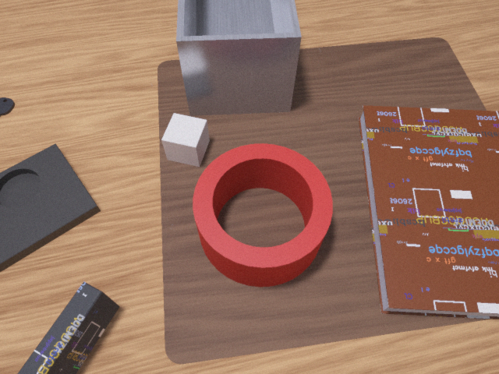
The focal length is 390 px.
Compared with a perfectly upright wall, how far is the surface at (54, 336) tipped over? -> 90 degrees.
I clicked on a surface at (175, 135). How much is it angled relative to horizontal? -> 0 degrees.
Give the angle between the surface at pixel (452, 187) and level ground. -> 0 degrees.
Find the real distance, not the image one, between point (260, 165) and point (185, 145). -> 7.0 centimeters.
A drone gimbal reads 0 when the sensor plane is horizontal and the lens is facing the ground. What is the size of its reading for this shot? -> 30 degrees.
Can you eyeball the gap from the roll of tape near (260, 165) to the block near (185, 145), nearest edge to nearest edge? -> 3.0 centimeters.
